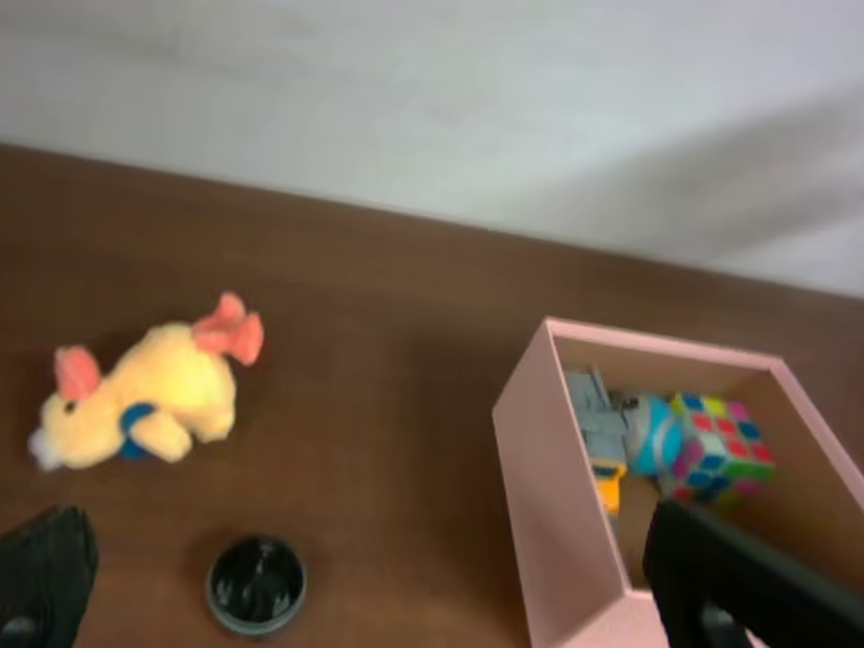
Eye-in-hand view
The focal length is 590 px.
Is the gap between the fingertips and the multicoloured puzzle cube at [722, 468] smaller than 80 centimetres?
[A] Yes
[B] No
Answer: [A]
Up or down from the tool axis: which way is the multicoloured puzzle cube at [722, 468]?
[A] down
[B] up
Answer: [A]
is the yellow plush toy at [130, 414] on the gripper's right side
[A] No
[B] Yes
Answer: [A]
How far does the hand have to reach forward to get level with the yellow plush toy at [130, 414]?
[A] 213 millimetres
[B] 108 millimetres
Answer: [A]
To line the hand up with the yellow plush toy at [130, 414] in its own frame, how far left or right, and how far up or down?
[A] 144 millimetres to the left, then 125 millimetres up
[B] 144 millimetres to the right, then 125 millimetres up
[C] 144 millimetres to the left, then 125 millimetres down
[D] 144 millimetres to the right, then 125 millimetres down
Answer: [C]
